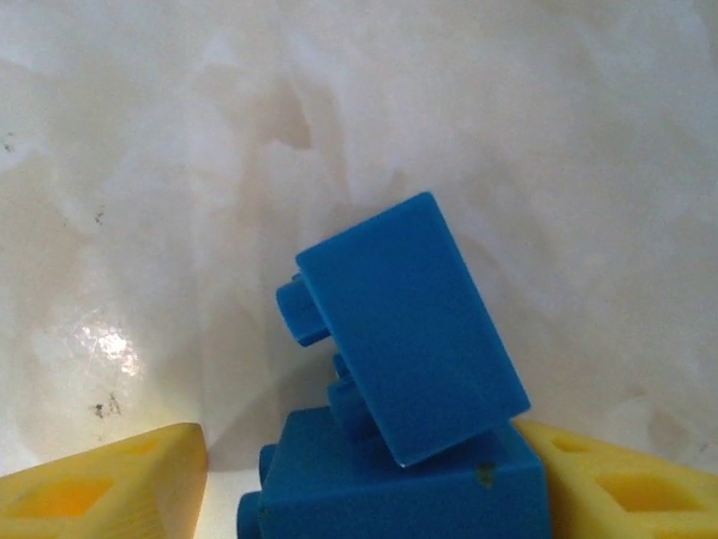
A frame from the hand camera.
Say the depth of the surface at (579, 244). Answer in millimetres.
Depth: 91 millimetres.

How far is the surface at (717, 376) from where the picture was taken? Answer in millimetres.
About 93 millimetres from the camera.

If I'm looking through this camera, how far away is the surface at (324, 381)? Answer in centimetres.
I'd estimate 9.3 centimetres.

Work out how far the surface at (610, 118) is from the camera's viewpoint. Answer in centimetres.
It's about 8.8 centimetres away.

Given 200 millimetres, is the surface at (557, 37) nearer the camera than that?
yes

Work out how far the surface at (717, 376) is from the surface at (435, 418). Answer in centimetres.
6.9 centimetres or so.

